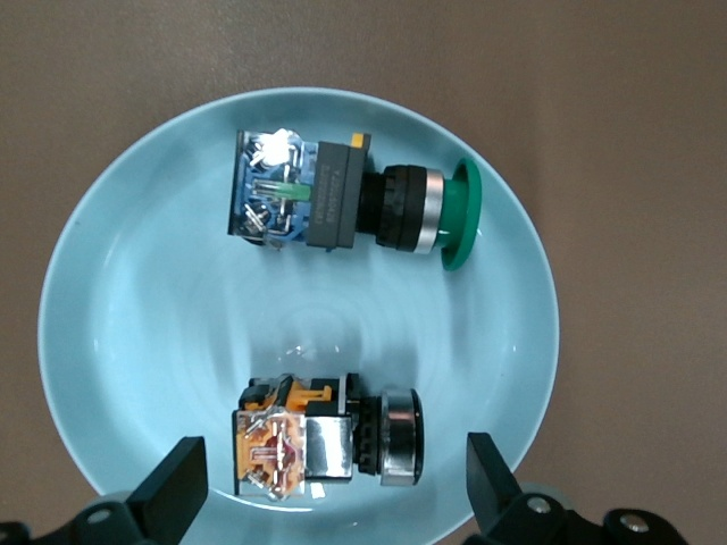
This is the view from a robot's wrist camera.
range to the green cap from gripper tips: 9.5 cm.
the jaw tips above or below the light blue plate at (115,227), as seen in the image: Below.
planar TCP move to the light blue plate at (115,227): Left by 7.9 cm; up by 8.0 cm.
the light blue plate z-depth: 15.5 cm.
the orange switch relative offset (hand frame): Left by 0.3 cm; up by 0.7 cm; back by 1.0 cm.
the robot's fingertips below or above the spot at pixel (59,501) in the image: Above.
